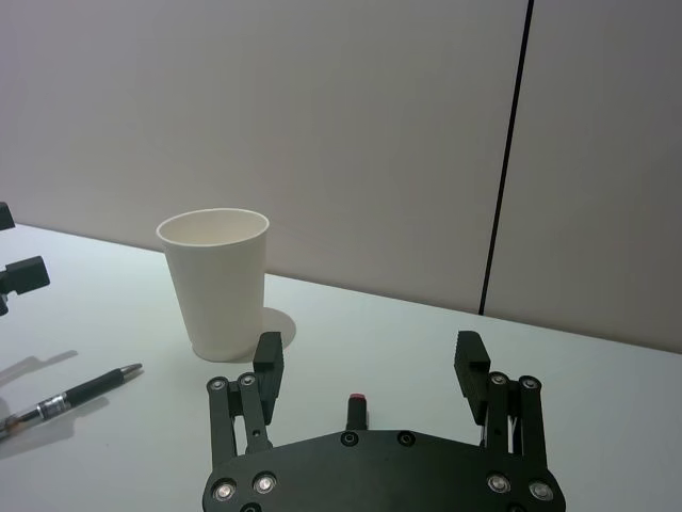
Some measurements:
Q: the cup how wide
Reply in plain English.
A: 7.0 cm or so.
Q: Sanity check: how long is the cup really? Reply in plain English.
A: 13.3 cm or so.
